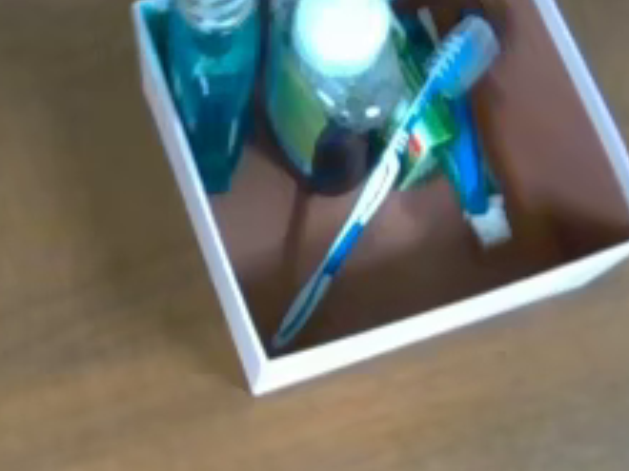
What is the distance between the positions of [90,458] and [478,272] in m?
0.234

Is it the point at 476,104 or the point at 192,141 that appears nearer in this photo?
the point at 192,141

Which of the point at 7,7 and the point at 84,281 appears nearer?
the point at 84,281

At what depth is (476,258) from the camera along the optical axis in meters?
0.530

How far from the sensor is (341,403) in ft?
1.632

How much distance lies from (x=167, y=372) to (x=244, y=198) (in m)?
0.108

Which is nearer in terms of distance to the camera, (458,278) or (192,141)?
(192,141)

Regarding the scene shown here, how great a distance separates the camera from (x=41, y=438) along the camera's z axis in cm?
47.3

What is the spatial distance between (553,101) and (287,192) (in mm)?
145

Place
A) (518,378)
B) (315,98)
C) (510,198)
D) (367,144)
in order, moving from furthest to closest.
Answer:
(510,198) > (518,378) > (367,144) > (315,98)

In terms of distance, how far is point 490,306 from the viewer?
467mm

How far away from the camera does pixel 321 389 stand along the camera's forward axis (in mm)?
498

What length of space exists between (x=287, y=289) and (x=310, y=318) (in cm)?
2.0

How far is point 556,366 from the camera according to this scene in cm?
51.7

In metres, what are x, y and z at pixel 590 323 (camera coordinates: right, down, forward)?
(0.148, 0.050, 0.527)

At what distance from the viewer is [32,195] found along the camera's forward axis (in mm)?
515

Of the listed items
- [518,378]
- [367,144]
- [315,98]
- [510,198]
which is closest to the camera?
[315,98]

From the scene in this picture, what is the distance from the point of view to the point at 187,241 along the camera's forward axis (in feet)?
1.695

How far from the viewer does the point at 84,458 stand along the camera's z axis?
0.472m

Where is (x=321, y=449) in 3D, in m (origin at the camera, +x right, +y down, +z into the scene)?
(0.003, 0.114, 0.488)

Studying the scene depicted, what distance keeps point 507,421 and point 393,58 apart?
200 mm

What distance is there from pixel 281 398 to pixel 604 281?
0.190 metres

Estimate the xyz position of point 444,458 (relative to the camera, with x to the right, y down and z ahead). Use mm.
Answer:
(68, 118, 494)
